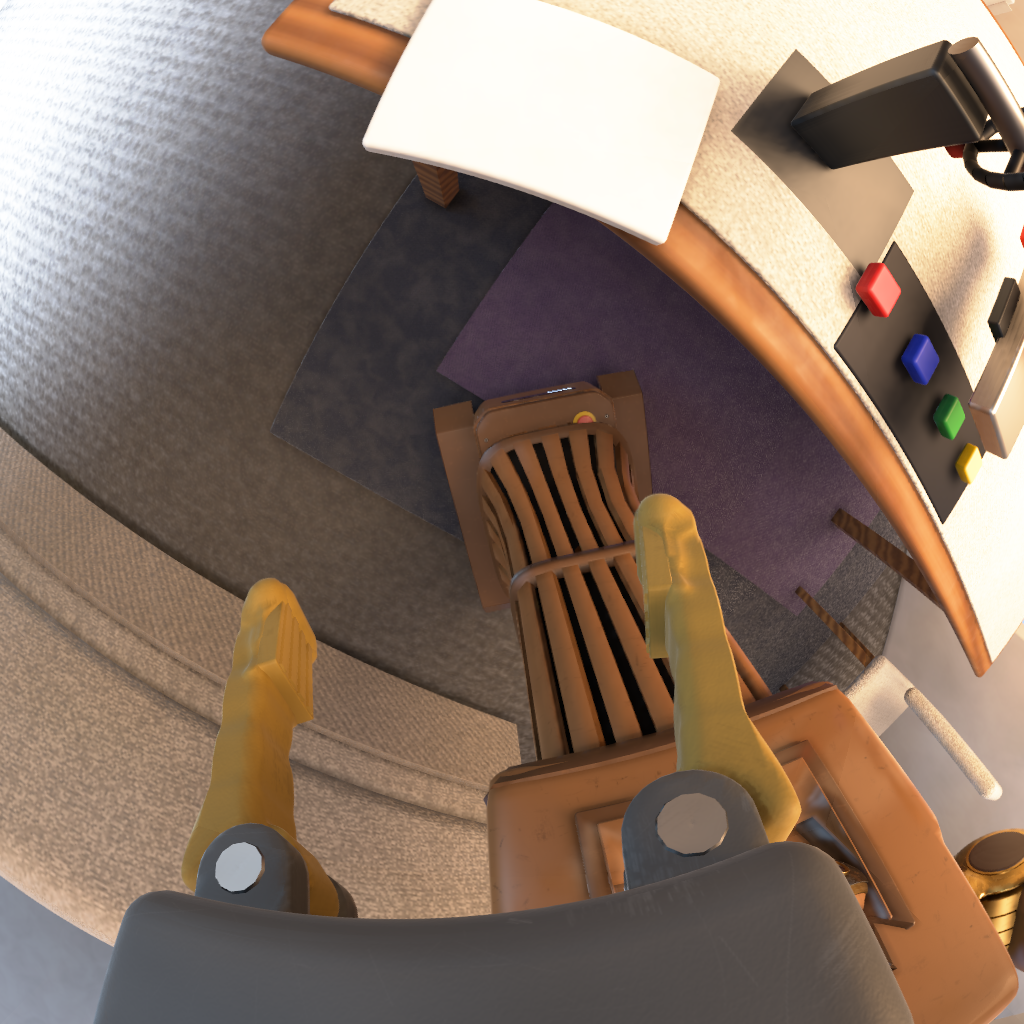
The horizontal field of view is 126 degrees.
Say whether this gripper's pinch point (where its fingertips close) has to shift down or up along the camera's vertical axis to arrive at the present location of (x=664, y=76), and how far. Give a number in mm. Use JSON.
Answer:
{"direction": "up", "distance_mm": 345}

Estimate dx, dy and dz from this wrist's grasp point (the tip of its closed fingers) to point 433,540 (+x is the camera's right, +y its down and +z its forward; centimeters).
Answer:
(-19.7, 5.7, 110.6)

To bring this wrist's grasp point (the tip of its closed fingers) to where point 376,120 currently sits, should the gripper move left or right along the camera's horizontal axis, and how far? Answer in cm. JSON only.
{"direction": "left", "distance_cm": 7.9}

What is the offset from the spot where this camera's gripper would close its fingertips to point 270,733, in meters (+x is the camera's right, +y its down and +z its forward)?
(-0.038, 0.029, -0.049)

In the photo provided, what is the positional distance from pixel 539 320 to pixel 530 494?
436 mm

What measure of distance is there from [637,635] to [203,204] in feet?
4.36

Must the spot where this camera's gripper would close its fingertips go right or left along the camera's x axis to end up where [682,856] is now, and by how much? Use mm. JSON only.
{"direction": "right", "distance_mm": 35}

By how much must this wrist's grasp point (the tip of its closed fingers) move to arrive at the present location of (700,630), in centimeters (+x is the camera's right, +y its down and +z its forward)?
(5.0, 0.3, -5.2)

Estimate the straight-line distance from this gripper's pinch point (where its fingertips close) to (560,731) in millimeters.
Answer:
327

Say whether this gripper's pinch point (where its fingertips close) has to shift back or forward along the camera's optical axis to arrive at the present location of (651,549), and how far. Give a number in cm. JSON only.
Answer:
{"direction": "back", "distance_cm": 2.6}

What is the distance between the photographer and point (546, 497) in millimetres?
814

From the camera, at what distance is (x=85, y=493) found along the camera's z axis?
106.6 centimetres

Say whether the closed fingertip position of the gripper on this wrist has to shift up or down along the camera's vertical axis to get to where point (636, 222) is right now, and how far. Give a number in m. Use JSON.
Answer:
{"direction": "up", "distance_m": 0.225}

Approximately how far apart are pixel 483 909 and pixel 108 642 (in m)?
1.10

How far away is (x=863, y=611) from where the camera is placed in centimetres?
155.8

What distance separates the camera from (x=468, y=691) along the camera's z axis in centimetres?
148.2

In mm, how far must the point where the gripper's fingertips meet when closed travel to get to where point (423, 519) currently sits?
1086

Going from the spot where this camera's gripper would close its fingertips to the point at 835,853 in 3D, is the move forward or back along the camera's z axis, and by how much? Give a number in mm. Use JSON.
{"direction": "forward", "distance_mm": 58}

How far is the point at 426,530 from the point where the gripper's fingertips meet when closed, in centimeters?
111.3

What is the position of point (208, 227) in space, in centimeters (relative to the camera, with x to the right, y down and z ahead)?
(-76.0, -71.2, 83.4)
